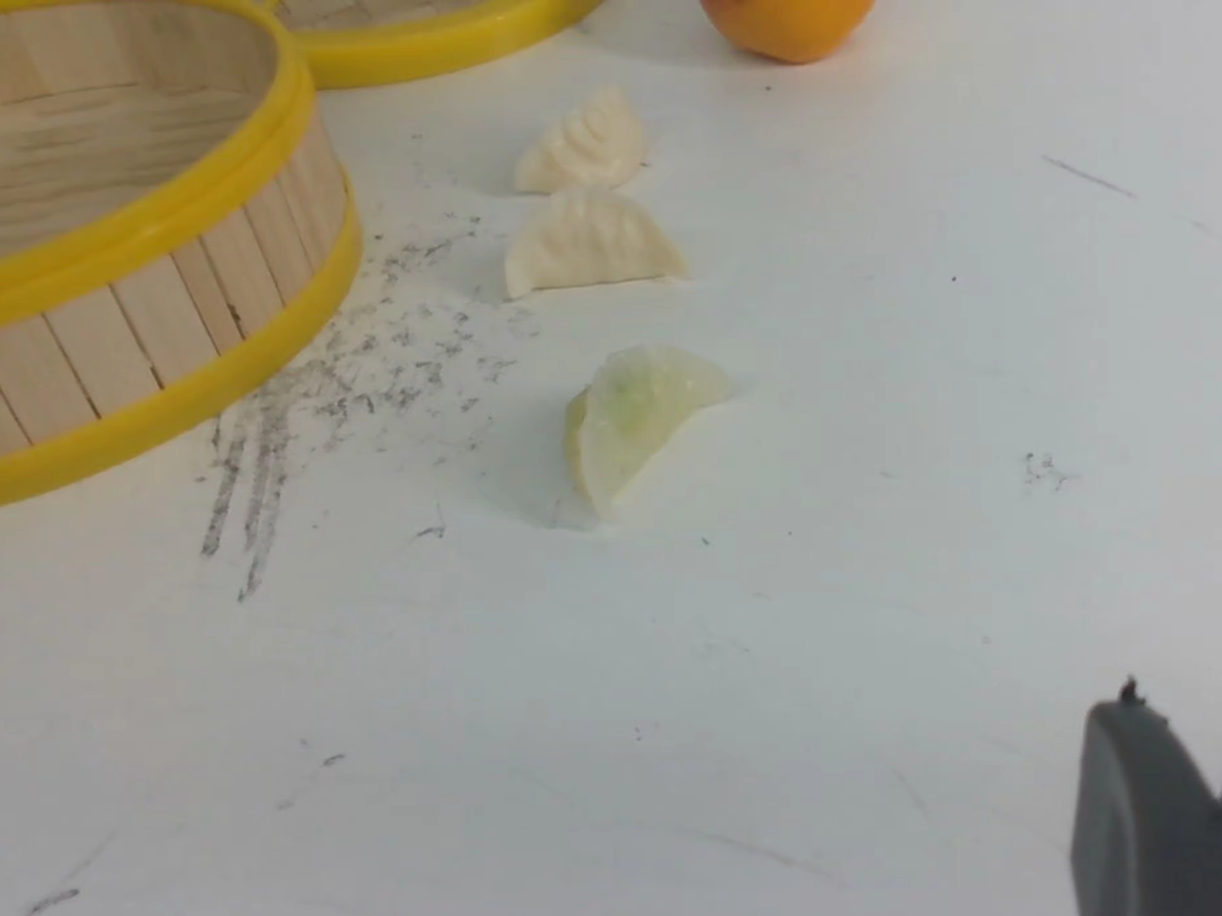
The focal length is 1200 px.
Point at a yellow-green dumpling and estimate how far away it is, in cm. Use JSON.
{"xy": [629, 411], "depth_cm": 31.7}
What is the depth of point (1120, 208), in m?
0.386
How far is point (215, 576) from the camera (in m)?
0.312
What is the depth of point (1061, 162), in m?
0.411
